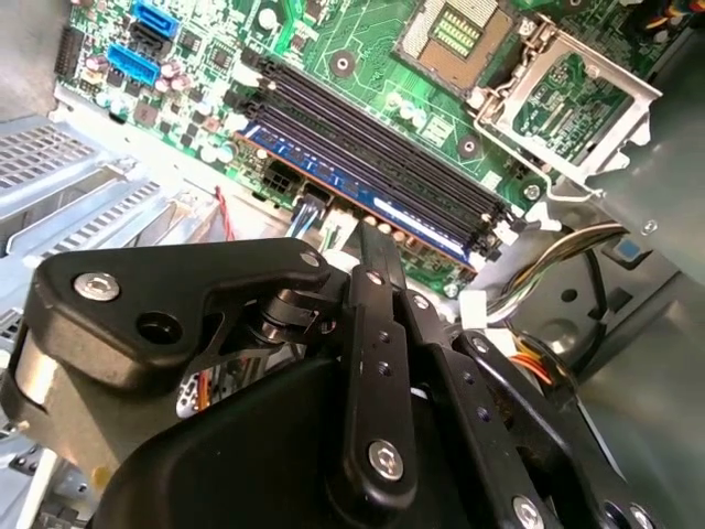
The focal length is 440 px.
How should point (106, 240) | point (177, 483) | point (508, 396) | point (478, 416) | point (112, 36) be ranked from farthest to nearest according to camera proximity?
point (112, 36), point (106, 240), point (508, 396), point (478, 416), point (177, 483)

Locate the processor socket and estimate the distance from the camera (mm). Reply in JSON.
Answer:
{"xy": [520, 68], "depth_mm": 200}

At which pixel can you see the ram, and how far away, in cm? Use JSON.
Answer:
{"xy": [364, 195], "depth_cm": 22.0}

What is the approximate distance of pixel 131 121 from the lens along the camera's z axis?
0.736 ft

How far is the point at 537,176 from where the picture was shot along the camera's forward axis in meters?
0.230

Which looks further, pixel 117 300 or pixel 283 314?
pixel 283 314

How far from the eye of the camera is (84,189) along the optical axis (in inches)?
7.76

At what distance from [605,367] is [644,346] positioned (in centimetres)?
2.7

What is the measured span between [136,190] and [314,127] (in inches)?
3.75

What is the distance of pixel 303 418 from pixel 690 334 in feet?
0.874

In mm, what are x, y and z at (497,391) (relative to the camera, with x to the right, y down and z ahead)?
(36, 32, 107)

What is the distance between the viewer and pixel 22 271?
0.477ft

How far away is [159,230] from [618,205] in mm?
211

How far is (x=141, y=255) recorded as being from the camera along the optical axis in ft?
0.265

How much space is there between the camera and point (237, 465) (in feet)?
0.193

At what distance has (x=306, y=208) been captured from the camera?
8.73 inches

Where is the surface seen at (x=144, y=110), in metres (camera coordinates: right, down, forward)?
(-0.105, -0.077, 0.219)

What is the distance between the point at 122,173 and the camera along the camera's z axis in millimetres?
223

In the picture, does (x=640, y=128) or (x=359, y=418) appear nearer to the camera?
(x=359, y=418)
